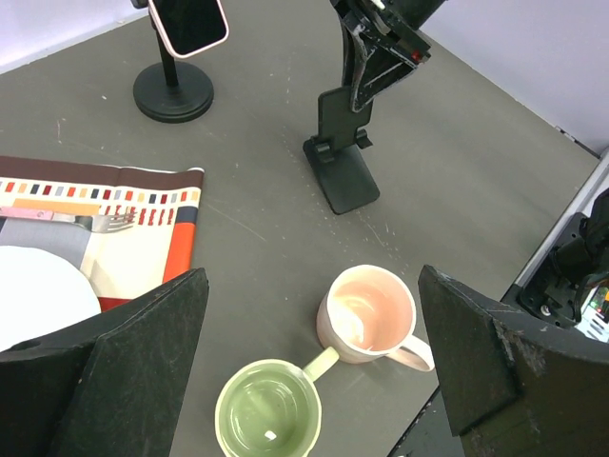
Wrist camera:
- Estimate the camera's range to the pink-cased phone @ 190,24.
- approx. 394 mm
- Does point 110,138 or the white plate @ 38,305 sit farther from the camera?
- point 110,138
- depth check: point 554,241 beyond point 26,290?
- yes
- how much farther is point 537,51 compared to point 44,341
- approx. 569 mm
- What distance is point 170,50 from the camera at?
- approx. 391 mm
